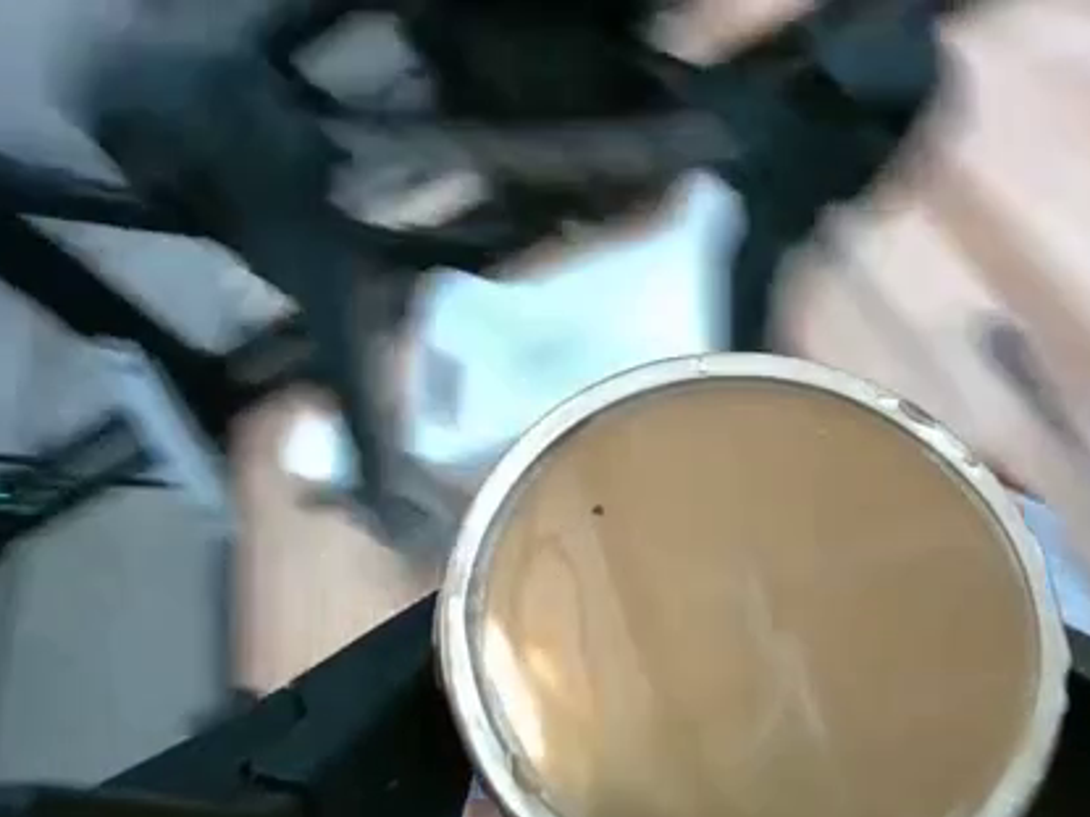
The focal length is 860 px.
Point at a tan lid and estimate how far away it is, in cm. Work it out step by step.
Position in the image: (755, 644)
Edges: (445, 646), (1062, 646)
Span in the image = 1062 − 445 = 617 px
Actual span ≈ 5.7 cm
Depth = focal length × actual span ÷ span in the image = 860 × 5.7 ÷ 617 = 7.9 cm
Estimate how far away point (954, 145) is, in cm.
52.1
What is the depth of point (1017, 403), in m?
0.42
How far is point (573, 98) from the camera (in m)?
0.19
